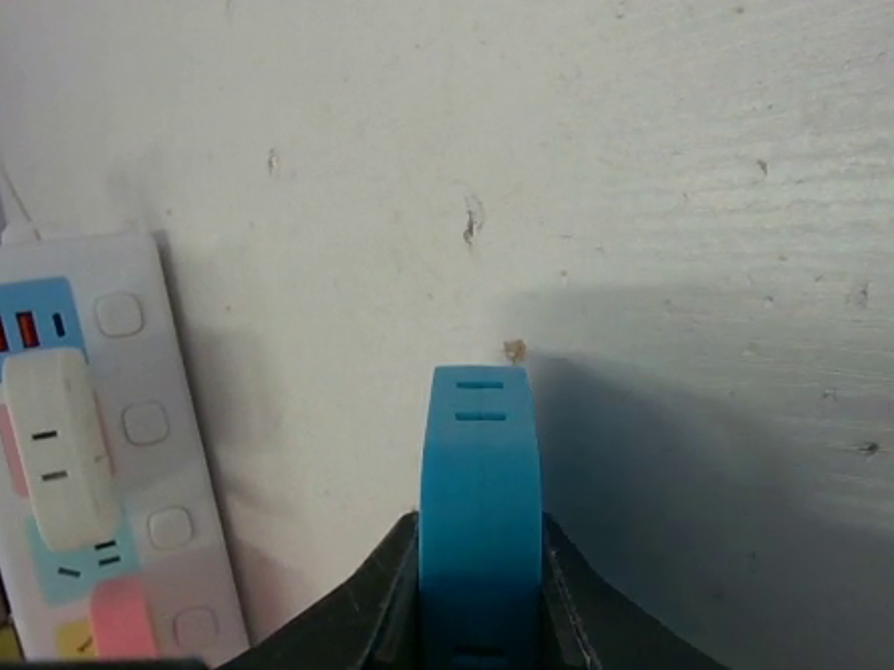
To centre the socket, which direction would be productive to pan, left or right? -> left
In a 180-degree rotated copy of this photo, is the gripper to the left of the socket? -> yes
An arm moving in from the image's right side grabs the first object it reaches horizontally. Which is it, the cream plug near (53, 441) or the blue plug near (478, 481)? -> the blue plug
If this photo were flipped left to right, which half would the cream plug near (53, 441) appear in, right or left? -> right
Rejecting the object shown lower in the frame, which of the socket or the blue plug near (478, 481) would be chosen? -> the socket
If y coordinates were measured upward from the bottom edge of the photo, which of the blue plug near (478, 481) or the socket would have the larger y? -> the socket
